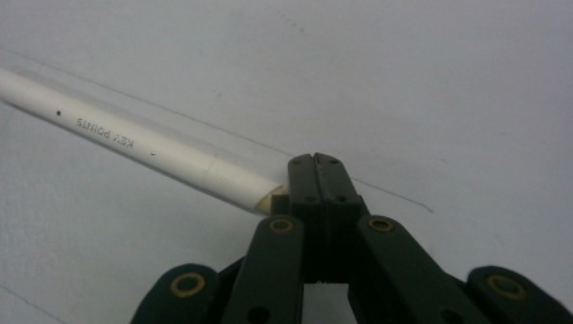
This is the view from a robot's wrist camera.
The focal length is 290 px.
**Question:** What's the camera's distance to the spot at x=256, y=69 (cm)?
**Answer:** 13.2

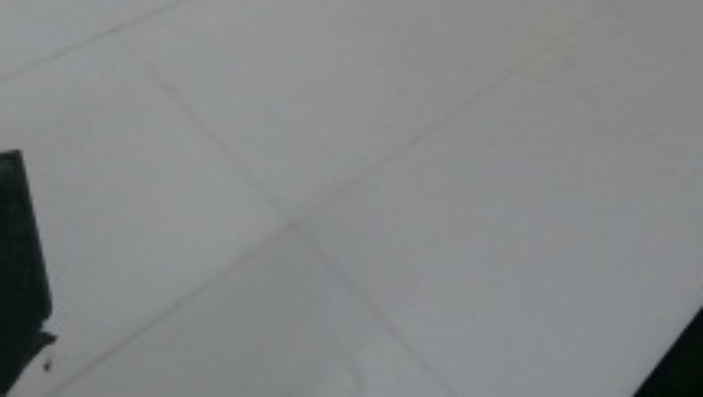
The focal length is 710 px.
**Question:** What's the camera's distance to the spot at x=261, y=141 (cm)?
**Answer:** 23.1

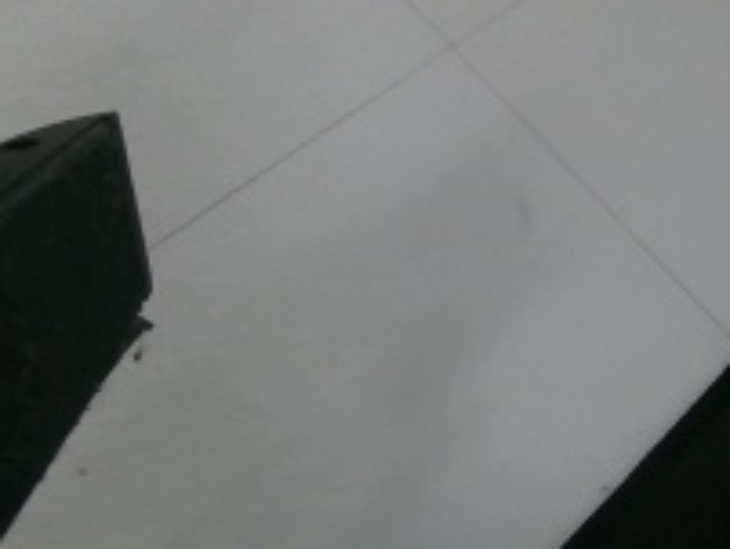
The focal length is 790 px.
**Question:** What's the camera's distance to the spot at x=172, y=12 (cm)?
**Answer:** 20.5

